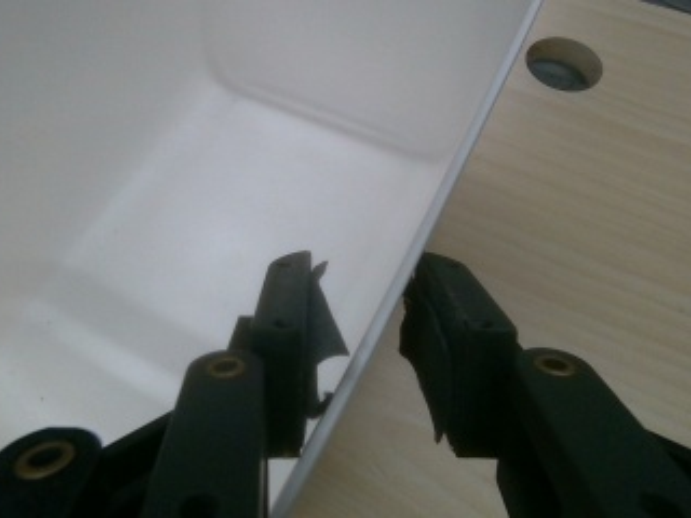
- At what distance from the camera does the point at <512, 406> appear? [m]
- ~0.071 m
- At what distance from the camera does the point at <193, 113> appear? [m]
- ~0.289 m
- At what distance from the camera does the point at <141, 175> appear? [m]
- ~0.269 m
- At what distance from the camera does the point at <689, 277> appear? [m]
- ~0.255 m
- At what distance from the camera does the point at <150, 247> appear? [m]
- ~0.249 m
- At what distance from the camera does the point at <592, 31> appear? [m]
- ~0.333 m
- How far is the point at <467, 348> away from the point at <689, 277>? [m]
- ~0.243 m
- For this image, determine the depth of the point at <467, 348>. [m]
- ~0.073 m
